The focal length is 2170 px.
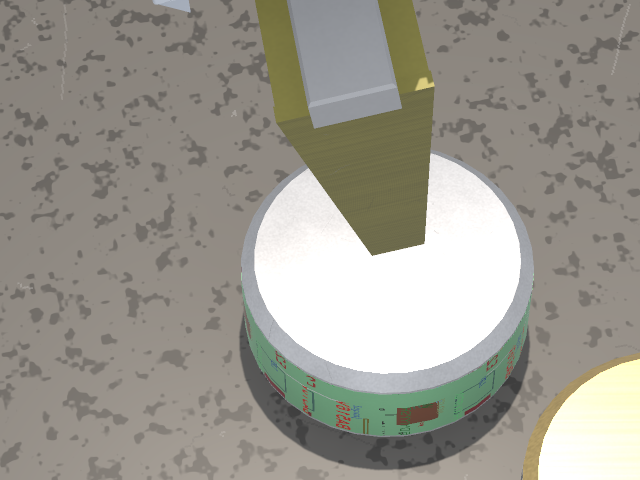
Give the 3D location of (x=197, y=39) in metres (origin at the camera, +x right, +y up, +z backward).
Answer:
(-0.040, 0.066, -0.714)

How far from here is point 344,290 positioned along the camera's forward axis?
2.038 ft

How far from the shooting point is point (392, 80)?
11.66 inches

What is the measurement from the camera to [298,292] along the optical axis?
0.62m

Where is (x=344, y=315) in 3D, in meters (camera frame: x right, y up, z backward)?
(0.007, -0.021, -0.617)

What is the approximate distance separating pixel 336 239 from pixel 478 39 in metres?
0.12

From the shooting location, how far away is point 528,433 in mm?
635

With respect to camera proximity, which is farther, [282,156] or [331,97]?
[282,156]

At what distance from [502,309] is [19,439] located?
0.480 feet

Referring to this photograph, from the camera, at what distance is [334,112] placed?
29.8cm

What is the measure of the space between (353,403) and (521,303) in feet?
0.18

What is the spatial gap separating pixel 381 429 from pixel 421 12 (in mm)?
160

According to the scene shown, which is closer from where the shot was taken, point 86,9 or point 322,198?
point 322,198

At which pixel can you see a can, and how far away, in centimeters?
(388,309), 61.8 centimeters

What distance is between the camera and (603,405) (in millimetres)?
600

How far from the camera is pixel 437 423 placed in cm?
62.9

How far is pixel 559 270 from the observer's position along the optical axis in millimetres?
665

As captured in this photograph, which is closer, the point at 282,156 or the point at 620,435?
the point at 620,435
